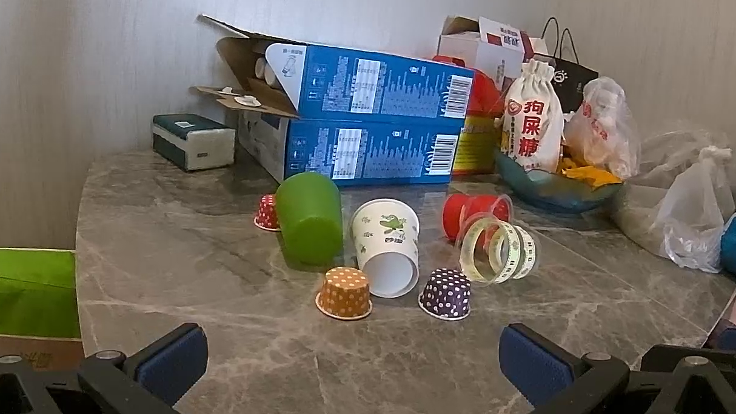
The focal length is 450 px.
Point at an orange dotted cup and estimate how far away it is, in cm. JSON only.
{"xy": [344, 296], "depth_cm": 36.8}
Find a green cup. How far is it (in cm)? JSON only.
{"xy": [307, 200], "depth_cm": 44.7}
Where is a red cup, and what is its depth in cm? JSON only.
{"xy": [458, 208], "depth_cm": 52.3}
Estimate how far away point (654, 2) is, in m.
0.824
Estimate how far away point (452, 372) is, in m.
0.324
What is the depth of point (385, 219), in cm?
42.3
